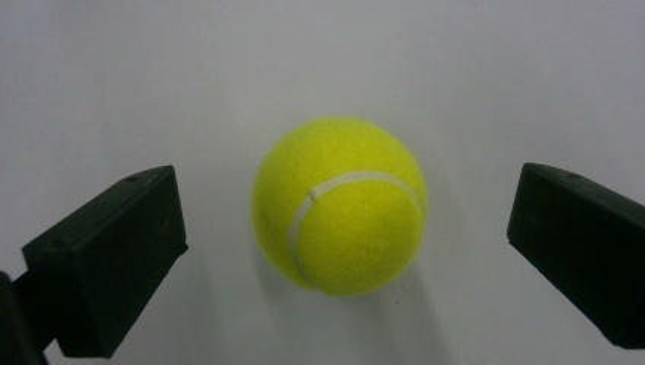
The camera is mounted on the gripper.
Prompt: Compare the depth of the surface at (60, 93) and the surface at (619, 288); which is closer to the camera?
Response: It looks like the surface at (619, 288) is nearer.

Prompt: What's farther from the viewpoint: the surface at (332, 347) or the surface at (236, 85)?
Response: It would be the surface at (236, 85).

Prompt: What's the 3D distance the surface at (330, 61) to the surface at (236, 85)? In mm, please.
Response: The distance is about 52 mm.

